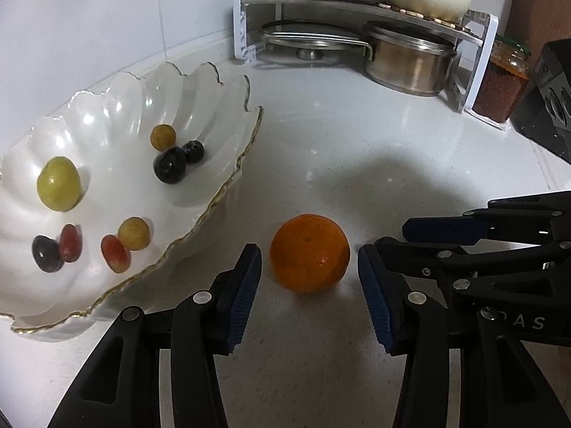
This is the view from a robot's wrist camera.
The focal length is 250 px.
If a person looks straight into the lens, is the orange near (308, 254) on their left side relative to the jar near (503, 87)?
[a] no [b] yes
[a] no
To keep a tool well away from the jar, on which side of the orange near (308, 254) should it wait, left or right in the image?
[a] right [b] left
[b] left
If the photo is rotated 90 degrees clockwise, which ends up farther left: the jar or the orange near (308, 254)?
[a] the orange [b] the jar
[a] the orange
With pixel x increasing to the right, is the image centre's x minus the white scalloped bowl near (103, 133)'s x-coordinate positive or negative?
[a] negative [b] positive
[b] positive
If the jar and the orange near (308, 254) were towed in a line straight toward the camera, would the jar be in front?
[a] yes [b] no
[b] no
